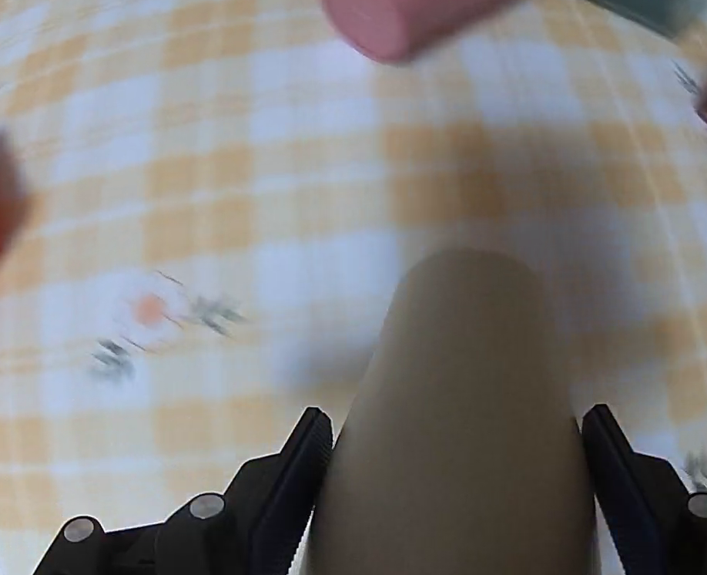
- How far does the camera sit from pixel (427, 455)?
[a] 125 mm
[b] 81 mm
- [b]
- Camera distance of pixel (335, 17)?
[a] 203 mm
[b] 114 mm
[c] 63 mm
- [a]
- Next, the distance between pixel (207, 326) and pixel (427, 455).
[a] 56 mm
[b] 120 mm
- [b]
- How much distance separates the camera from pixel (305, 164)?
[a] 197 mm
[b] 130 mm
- [a]
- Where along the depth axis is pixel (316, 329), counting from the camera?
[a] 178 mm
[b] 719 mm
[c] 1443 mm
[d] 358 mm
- [a]
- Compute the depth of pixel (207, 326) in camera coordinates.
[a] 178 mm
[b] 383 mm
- [a]
